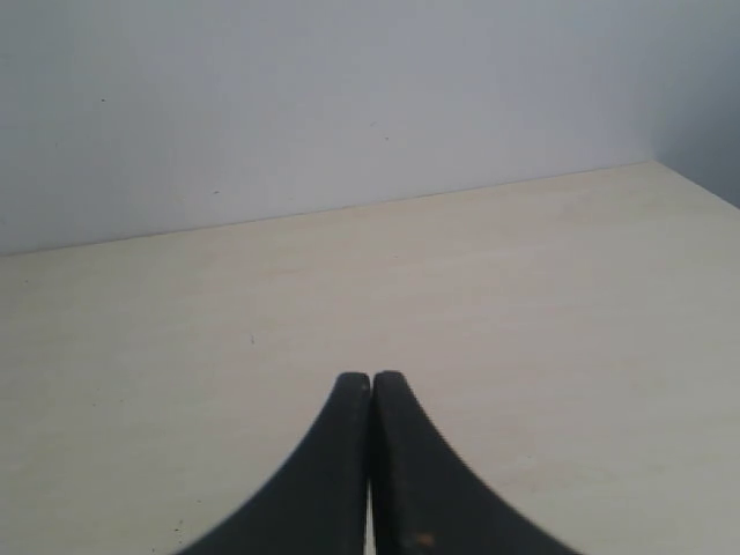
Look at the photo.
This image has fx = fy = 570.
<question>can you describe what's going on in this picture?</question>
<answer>it's a mostly empty view of a flat, pale surface with a plain light grey wall behind it. a dark gripper pokes in from the bottom edge, with its two jaws nearly together. there are a few tiny dark specks, but nothing is being held or picked up.</answer>
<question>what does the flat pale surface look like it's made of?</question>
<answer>it looks like light-coloured wood, maybe plywood.</answer>
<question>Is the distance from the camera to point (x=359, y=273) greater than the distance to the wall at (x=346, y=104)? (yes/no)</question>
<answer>no</answer>
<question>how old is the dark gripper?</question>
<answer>can't tell from the photo.</answer>
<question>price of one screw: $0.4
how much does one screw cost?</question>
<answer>$0.4</answer>
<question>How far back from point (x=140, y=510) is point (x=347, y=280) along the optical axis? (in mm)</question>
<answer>205</answer>
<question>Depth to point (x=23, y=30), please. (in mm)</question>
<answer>573</answer>
